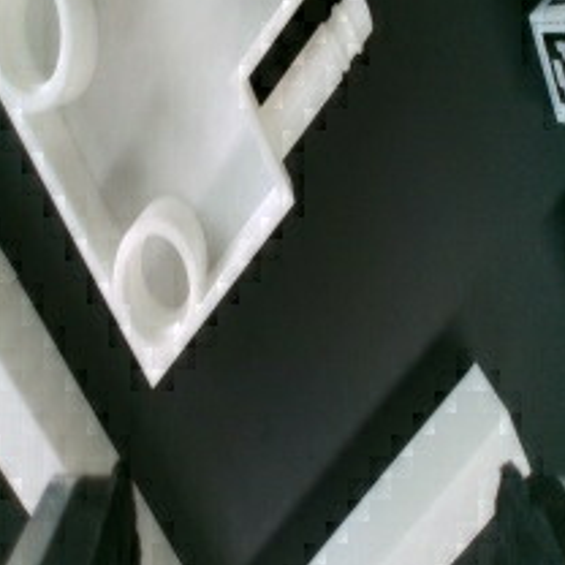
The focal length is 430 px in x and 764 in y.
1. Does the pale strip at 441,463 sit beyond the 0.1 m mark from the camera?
Yes.
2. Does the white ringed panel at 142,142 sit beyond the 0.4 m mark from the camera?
No.
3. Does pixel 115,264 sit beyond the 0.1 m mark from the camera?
Yes.
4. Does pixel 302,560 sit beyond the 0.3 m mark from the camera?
No.
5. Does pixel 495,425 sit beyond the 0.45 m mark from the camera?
No.
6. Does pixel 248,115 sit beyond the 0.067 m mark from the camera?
Yes.
